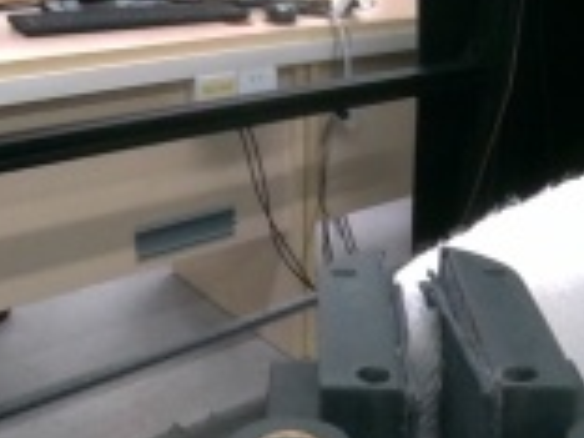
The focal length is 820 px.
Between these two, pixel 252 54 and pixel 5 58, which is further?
pixel 252 54

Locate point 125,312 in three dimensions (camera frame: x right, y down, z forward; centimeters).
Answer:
(-41.2, 23.5, 203.2)

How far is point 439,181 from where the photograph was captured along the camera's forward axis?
1485 millimetres

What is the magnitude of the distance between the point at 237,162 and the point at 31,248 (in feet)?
1.368

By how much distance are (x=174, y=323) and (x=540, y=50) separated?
1069mm

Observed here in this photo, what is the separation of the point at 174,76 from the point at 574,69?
707 millimetres

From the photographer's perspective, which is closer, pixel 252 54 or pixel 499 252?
pixel 499 252

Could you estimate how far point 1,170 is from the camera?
0.965 meters

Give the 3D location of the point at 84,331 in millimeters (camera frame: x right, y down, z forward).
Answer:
(-491, 269, 1942)

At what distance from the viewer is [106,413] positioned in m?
1.645

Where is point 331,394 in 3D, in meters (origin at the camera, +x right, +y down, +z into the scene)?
(0.004, 0.018, 0.080)

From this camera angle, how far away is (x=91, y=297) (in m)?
2.098

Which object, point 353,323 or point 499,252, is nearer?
point 353,323

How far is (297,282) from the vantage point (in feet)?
5.787

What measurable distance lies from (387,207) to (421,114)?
566 mm

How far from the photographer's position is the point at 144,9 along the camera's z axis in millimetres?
1602

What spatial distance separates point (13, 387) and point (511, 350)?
5.895 ft

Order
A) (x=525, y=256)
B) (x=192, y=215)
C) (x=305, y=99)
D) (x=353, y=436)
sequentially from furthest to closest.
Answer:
(x=192, y=215)
(x=305, y=99)
(x=525, y=256)
(x=353, y=436)

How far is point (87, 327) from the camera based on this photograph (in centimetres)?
196.7

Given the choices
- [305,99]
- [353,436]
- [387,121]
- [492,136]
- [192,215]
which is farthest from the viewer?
[387,121]

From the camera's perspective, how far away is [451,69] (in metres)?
1.366

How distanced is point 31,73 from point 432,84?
62.9 cm

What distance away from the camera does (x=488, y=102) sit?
1.420 metres
